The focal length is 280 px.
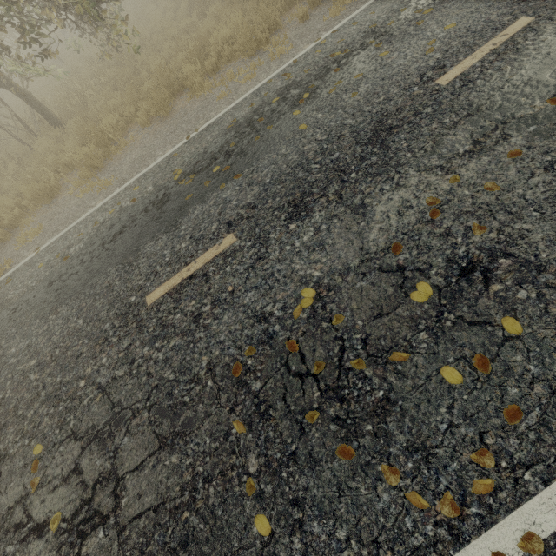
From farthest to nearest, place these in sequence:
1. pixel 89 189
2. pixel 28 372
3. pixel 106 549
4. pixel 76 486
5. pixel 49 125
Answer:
1. pixel 49 125
2. pixel 89 189
3. pixel 28 372
4. pixel 76 486
5. pixel 106 549

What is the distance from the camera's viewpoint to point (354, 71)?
15.6 feet

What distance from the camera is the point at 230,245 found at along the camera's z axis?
3.76 metres

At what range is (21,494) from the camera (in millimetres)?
3078

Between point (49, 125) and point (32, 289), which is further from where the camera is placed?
point (49, 125)

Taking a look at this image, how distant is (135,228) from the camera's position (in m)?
4.92

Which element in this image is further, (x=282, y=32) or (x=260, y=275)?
(x=282, y=32)

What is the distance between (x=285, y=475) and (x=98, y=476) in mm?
2029

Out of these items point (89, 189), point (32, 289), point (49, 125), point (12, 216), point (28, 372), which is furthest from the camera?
point (49, 125)

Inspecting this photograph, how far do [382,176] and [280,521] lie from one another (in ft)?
11.7

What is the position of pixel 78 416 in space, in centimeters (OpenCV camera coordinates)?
(-237, 165, 331)

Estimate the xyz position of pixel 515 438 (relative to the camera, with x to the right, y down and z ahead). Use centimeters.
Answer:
(165, 111, 193)

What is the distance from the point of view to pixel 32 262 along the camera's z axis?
589cm

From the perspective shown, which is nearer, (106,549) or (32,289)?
(106,549)

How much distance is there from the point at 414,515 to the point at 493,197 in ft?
9.31

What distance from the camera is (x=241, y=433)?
8.40 ft

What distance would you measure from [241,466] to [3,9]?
395 inches

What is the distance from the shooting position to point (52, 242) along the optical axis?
6035 millimetres

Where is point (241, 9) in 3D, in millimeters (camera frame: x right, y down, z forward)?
(-1250, -9294, 9641)

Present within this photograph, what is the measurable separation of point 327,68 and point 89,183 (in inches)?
243

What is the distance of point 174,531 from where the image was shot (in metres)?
2.39

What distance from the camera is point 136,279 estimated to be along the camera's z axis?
416 cm

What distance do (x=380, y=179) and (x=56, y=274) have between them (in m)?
5.77
